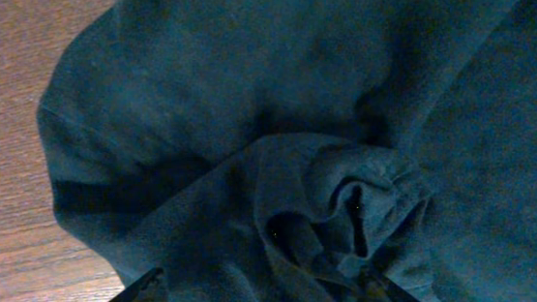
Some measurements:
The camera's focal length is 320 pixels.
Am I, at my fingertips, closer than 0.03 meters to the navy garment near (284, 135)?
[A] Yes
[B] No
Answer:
B
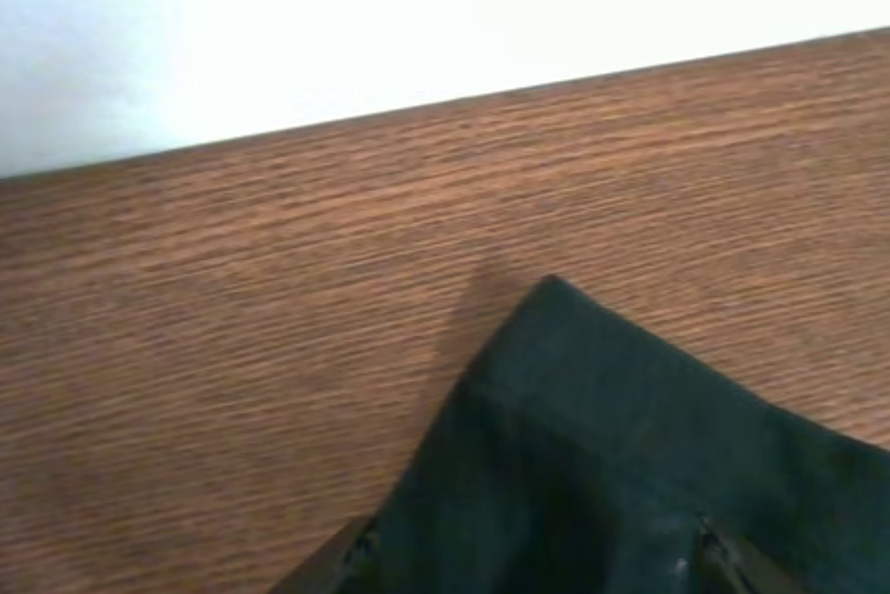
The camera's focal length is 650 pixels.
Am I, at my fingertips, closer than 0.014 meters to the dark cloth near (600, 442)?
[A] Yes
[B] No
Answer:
B
